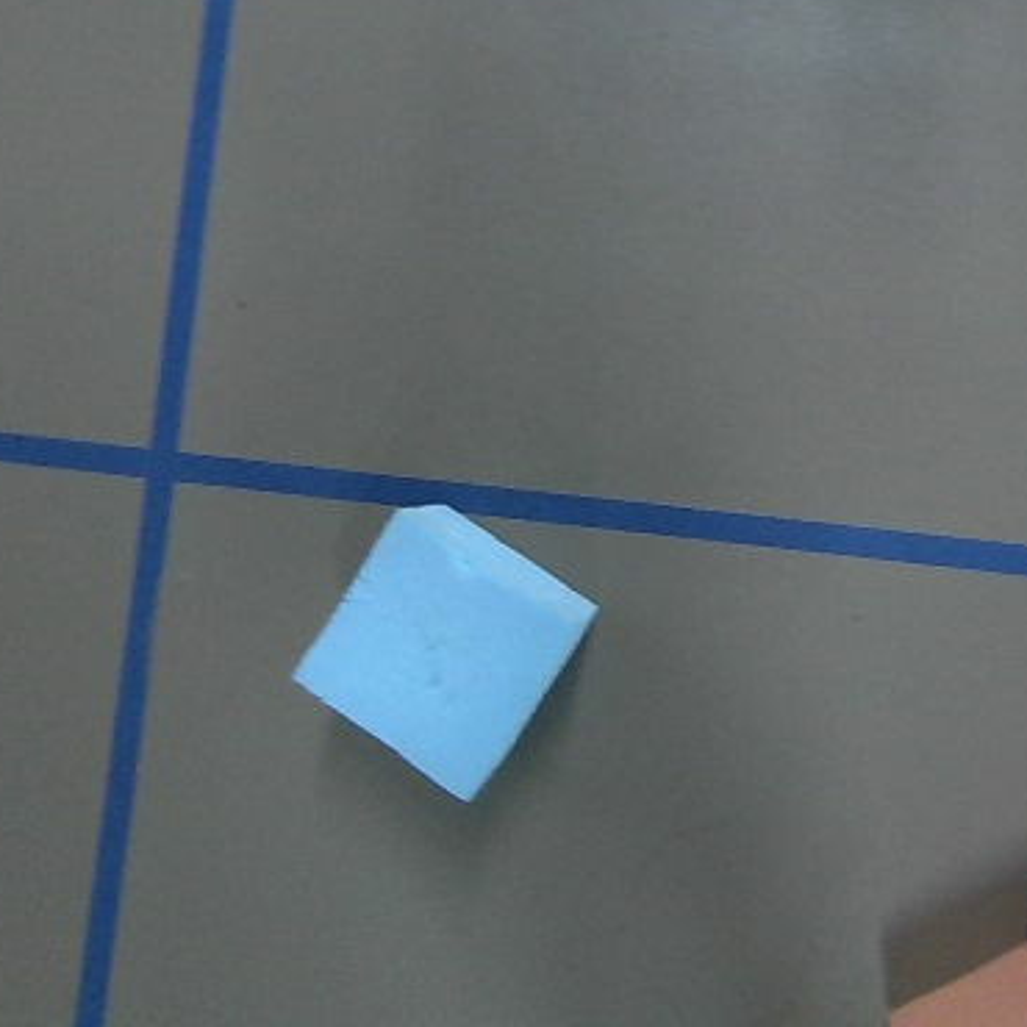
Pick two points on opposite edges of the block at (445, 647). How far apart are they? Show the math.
Actual size ~ 6.4 cm
Endpoints: (350, 586), (537, 706)
Size in pixels = sqrt((537 - 350)**2 + (706 - 586)**2) = 222 px
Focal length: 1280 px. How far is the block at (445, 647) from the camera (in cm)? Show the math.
Distance from the camera = focal length * actual size / size in pixels = 1280 * 6.4 / 222 = 36.9 cm
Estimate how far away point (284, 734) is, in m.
0.426
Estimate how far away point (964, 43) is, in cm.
43.7
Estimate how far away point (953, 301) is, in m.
0.430
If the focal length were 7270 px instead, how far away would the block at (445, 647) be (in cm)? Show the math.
Distance from the camera = focal length * actual size / size in pixels = 7270 * 6.4 / 222 = 209.6 cm
